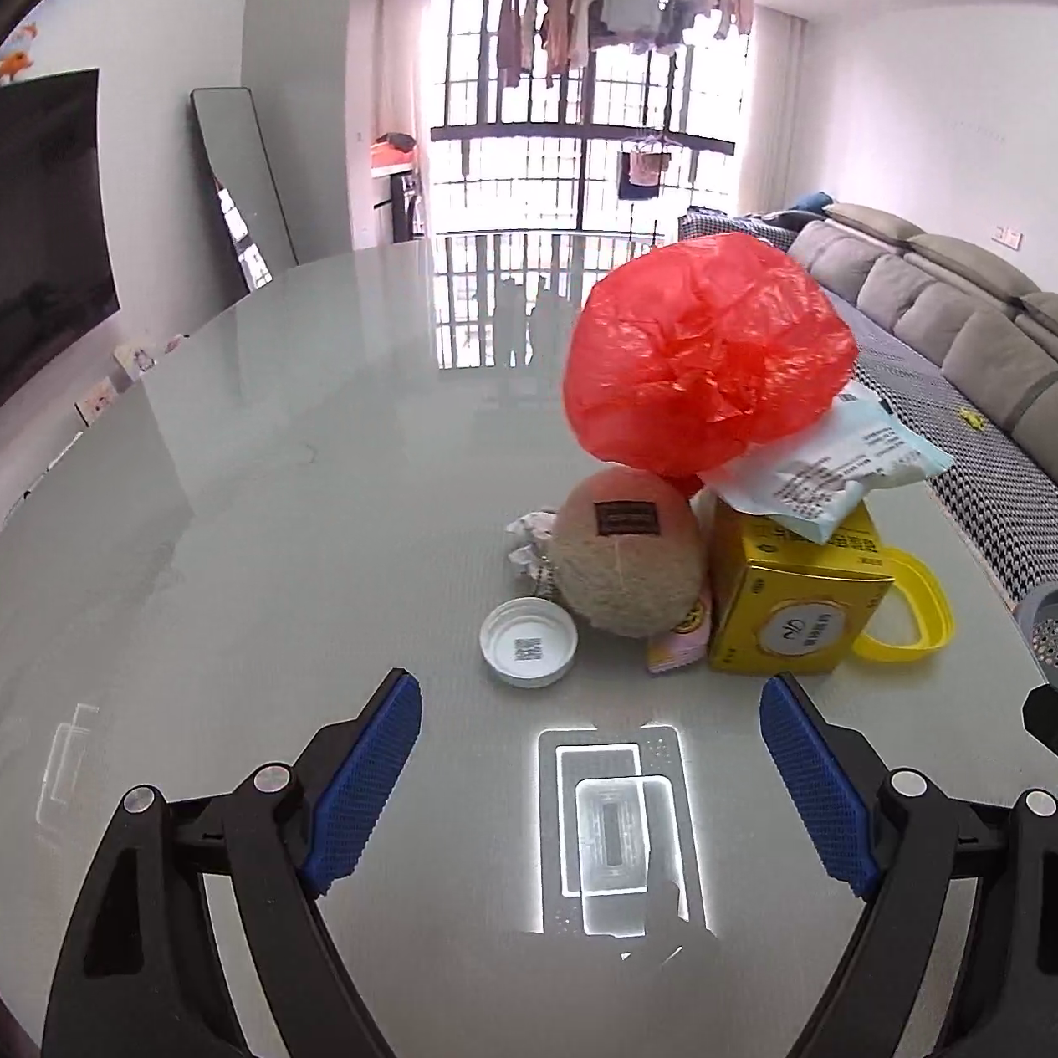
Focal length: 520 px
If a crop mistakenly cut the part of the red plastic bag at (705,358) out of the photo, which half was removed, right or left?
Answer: right
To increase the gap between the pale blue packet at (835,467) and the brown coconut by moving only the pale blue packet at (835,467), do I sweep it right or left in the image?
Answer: right
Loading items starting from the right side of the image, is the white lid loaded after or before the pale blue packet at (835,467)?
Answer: after
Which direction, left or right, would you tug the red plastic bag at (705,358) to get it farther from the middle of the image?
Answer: right
